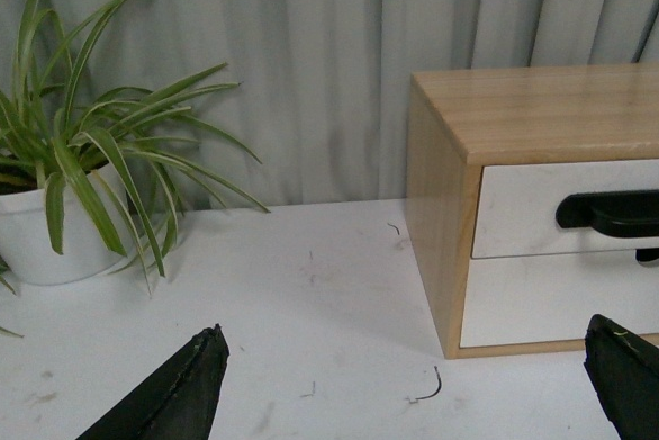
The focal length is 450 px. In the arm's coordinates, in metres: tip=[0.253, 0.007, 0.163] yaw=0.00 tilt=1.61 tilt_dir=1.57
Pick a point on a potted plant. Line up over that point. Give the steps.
Potted plant: pixel (60, 203)
Where the gripper would land: below the image
Gap right in the image: about -0.263 m
Gap up in the image: about 0.276 m
Image right, in the arm's axes = (cos(yaw), sin(yaw)) = (cos(0.00), sin(0.00)) = (1.000, 0.000)
Image up, in the arm's axes = (-sin(yaw), cos(yaw)) = (0.000, 1.000)
Move = gap right * image right + gap up * image up = -0.263 * (1.000, 0.000) + 0.276 * (0.000, 1.000) = (-0.263, 0.276) m
Goal = tip + move = (0.253, 0.007) + (-0.263, 0.276) = (-0.010, 0.283) m
Distance to move = sqrt((-0.263)^2 + 0.276^2) = 0.381 m
Lined up before moving (within 0.02 m)? 0.381 >= 0.02, so no
